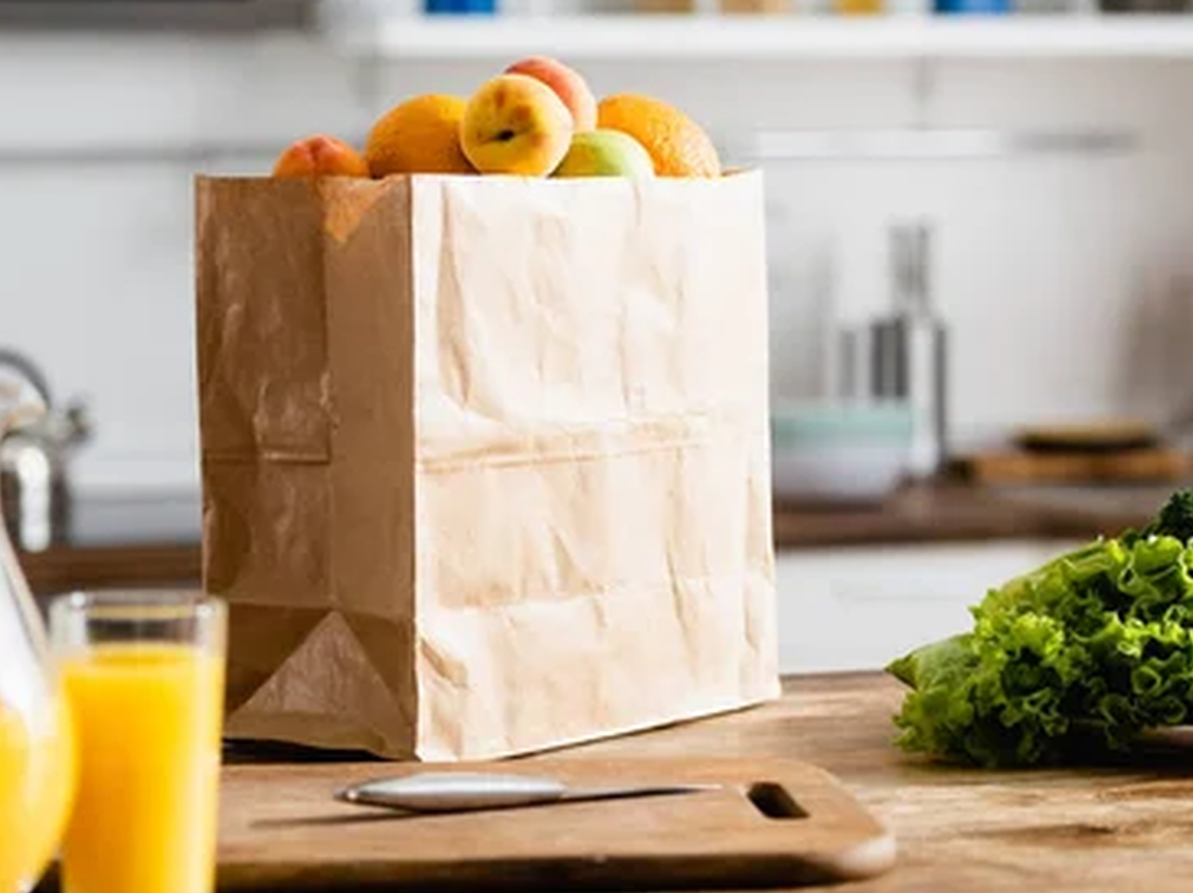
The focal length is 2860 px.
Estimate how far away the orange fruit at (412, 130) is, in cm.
141.2
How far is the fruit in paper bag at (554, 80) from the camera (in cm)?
145.5
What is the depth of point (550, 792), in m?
1.22
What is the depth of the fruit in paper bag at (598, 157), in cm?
141.5
